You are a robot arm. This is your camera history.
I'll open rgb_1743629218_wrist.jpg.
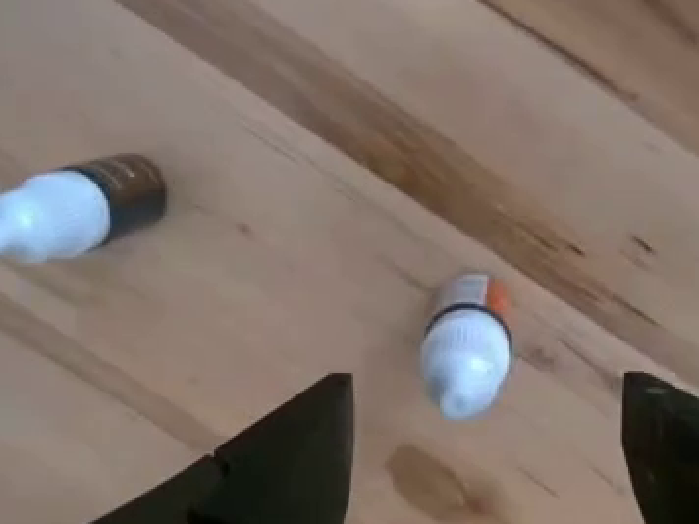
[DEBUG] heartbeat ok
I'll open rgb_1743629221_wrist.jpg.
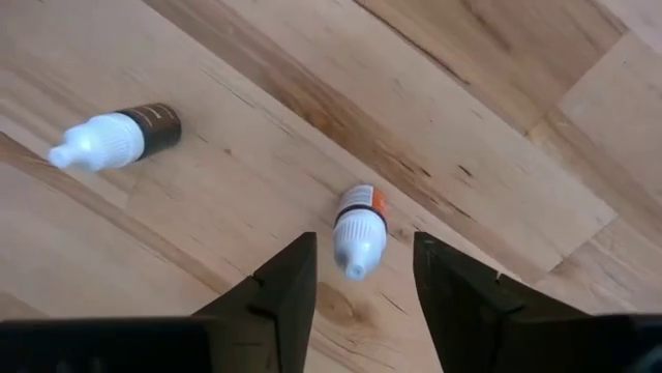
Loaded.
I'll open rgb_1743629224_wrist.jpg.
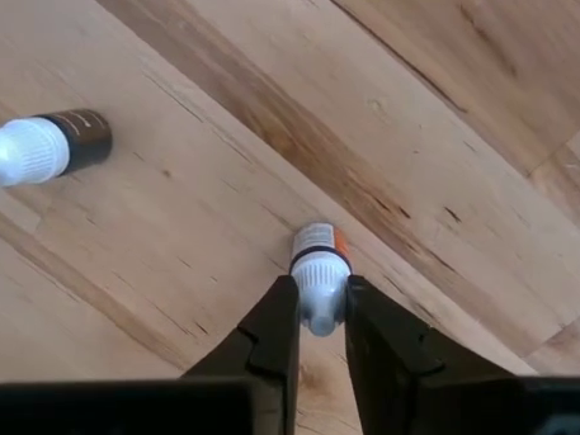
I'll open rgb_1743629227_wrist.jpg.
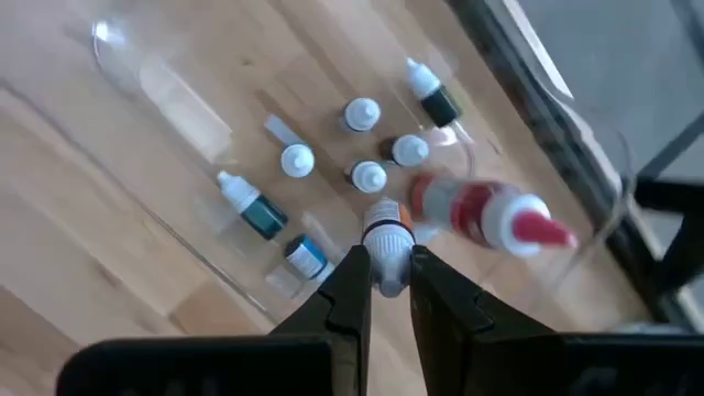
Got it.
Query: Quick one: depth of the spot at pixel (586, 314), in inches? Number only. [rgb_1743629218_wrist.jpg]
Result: 5.8
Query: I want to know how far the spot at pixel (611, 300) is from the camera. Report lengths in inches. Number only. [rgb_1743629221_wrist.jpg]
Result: 5.5
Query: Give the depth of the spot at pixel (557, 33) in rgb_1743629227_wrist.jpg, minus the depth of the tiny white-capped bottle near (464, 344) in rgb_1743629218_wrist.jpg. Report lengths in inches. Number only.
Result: 6.5
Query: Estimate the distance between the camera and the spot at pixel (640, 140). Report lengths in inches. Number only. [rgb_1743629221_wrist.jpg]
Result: 4.6
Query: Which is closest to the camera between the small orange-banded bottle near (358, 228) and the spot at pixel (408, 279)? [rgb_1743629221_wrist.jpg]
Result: small orange-banded bottle near (358, 228)
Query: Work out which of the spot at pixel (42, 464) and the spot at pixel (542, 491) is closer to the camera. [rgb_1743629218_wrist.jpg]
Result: spot at pixel (542, 491)
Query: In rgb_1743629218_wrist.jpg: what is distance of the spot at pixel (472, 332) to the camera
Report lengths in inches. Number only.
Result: 4.8
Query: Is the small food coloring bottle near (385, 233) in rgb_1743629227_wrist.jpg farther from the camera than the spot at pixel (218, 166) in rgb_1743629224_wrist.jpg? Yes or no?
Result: no
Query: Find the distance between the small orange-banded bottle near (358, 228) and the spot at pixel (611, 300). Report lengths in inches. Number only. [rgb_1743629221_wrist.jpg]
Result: 4.8
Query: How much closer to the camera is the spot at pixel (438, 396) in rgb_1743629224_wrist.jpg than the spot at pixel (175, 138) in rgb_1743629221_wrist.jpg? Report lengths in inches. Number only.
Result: 3.3
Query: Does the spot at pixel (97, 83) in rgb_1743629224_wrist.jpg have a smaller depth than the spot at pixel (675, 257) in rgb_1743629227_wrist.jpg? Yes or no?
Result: yes
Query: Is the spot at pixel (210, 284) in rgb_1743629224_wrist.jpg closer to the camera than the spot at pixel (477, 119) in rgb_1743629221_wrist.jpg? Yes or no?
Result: no
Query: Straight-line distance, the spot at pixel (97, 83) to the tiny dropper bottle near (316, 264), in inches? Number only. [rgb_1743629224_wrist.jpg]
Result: 3.7
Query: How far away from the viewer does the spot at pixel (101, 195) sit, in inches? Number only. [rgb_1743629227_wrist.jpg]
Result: 8.1
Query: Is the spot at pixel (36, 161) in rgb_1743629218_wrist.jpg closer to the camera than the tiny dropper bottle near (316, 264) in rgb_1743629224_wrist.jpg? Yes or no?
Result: no
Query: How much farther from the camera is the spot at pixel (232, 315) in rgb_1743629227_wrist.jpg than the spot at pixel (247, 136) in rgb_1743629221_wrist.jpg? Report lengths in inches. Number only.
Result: 3.8
